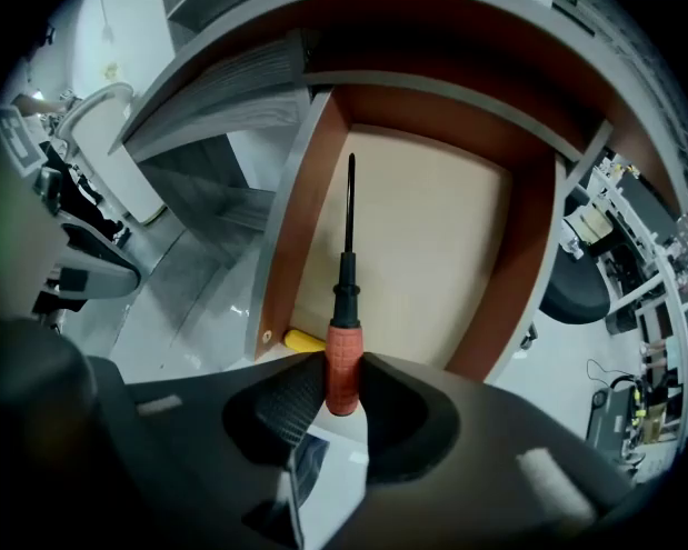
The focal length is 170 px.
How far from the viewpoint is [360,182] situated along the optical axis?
143mm

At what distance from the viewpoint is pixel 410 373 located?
71 mm

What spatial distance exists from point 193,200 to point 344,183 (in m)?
0.68

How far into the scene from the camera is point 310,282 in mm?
168

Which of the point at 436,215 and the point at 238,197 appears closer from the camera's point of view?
the point at 436,215

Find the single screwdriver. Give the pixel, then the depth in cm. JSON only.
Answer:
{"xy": [344, 325], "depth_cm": 10.1}

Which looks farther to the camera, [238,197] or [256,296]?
[238,197]

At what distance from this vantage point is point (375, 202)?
143 millimetres

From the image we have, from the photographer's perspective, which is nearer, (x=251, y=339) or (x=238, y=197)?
(x=251, y=339)

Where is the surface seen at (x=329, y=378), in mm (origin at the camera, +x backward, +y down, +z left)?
(-99, 67, 9)

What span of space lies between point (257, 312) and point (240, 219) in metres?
0.62

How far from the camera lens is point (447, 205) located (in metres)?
0.13

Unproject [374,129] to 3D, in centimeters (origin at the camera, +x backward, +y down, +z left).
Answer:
(-13.1, -14.1, -2.9)

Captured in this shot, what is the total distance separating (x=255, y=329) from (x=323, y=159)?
0.496 feet

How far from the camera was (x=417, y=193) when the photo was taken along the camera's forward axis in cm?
13.4

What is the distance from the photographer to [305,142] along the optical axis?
9.8 centimetres

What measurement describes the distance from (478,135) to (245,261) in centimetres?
92.7

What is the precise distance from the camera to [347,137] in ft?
0.45
